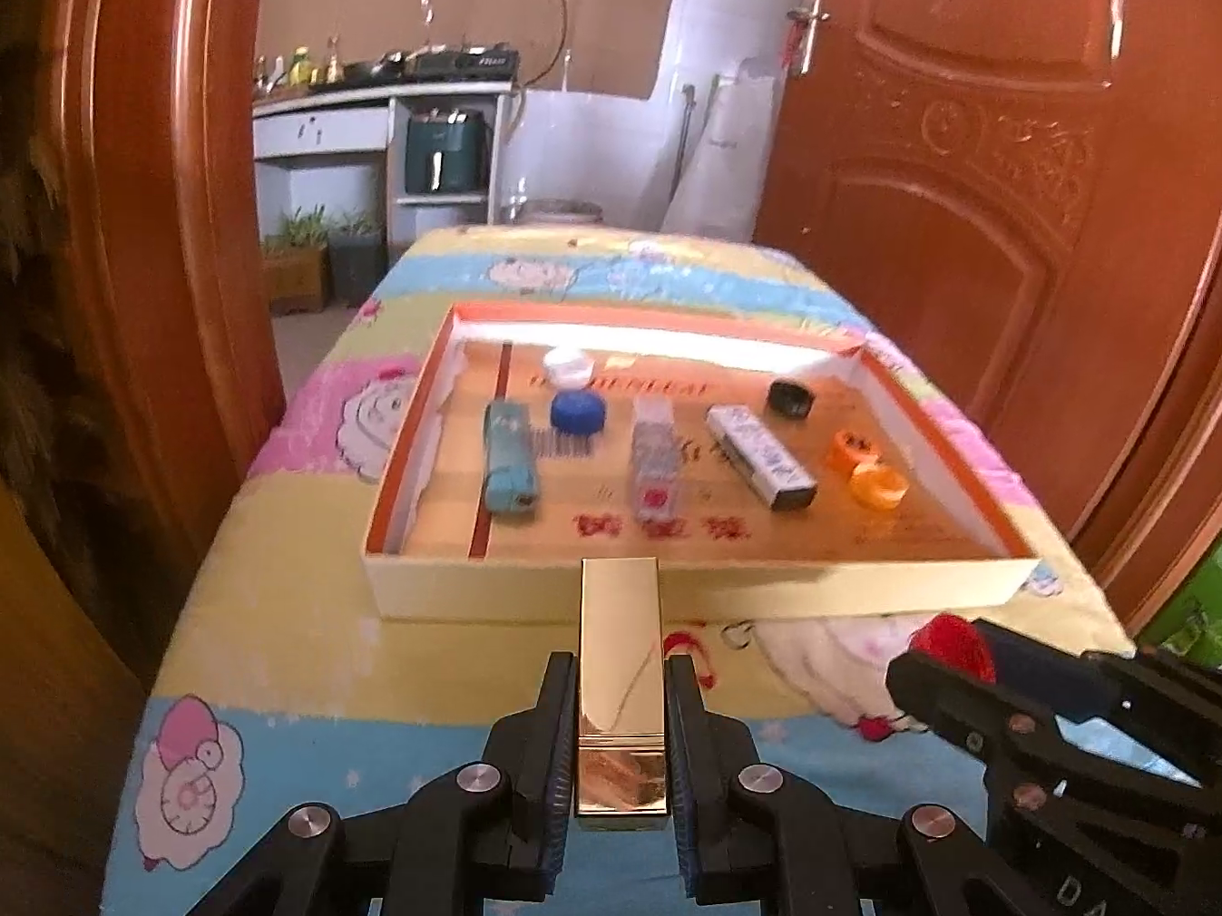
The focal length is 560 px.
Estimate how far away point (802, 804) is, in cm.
7.0
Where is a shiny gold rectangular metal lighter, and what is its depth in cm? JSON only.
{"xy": [622, 671], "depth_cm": 11.3}
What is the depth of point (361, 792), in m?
0.144
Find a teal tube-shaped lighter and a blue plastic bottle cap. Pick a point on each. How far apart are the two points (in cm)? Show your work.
Teal tube-shaped lighter: pixel (511, 479), depth ≈ 23.4 cm
Blue plastic bottle cap: pixel (577, 413), depth ≈ 28.8 cm
Gap in the image plane ≈ 4.5 cm
Depth gap = 28.8 - 23.4 = 5.4 cm
Total distance = √(gap in the image plane² + depth gap²) = √(4.5² + 5.4²) = 7.0 cm
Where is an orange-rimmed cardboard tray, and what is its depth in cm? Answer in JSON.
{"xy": [940, 536], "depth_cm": 26.3}
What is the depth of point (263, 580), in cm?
19.5
